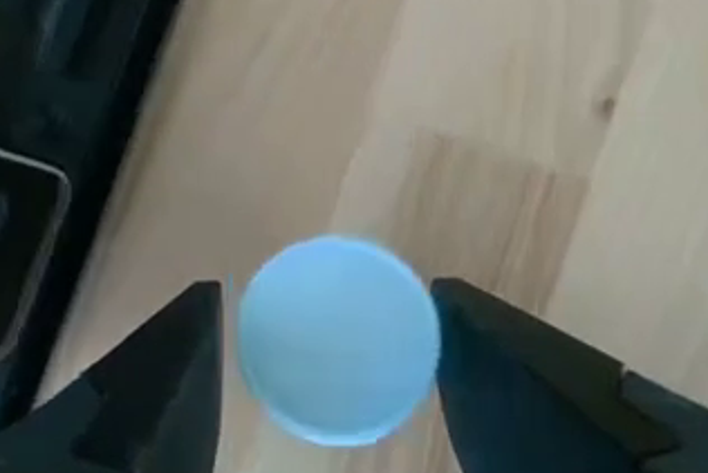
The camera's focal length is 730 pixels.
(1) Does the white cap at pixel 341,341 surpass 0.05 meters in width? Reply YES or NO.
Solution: NO
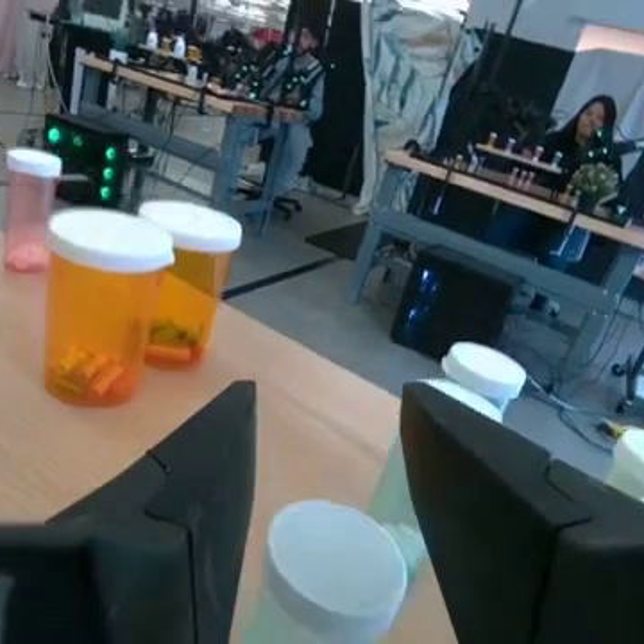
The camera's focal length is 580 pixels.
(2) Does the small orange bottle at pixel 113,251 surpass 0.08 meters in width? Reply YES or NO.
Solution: NO
